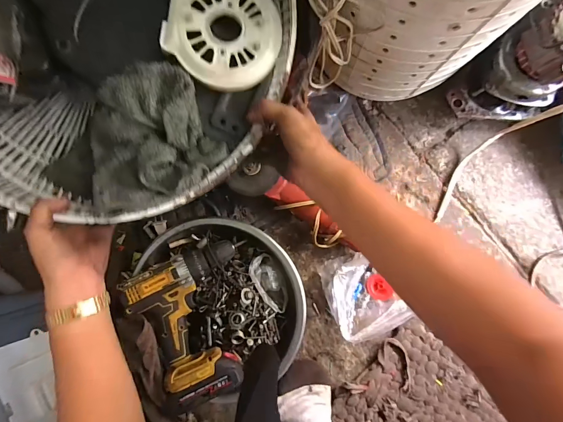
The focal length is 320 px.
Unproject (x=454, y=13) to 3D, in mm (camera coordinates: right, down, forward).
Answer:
(166, -193, 327)

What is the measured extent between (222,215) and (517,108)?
54.4cm

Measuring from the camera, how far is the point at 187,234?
549 millimetres

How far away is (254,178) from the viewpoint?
534 millimetres

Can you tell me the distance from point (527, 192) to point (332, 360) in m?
0.453

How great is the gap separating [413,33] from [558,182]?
0.419m

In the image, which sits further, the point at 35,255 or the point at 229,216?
the point at 229,216

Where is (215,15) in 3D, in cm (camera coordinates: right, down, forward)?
(-7.0, -20.4, 32.6)

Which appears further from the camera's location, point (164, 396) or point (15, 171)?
point (164, 396)

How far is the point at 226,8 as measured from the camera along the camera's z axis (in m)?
0.328

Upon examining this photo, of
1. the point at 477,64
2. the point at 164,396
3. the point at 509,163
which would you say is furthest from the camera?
the point at 509,163

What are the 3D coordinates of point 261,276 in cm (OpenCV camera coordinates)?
(-3.8, 11.4, 55.0)

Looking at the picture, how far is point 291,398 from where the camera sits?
1.855 feet

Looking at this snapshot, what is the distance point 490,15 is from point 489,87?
218 millimetres

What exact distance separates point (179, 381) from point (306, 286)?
27.1cm

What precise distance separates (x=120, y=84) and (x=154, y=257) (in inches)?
13.54

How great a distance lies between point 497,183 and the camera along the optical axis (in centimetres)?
59.5

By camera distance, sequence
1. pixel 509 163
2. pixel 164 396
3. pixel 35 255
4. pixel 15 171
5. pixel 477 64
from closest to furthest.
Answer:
pixel 35 255, pixel 15 171, pixel 164 396, pixel 477 64, pixel 509 163

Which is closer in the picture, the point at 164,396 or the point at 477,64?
the point at 164,396

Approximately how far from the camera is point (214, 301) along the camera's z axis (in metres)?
0.495

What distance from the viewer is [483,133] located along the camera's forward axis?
1.960 feet

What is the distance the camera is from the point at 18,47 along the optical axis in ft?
1.062

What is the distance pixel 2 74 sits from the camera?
0.313 m
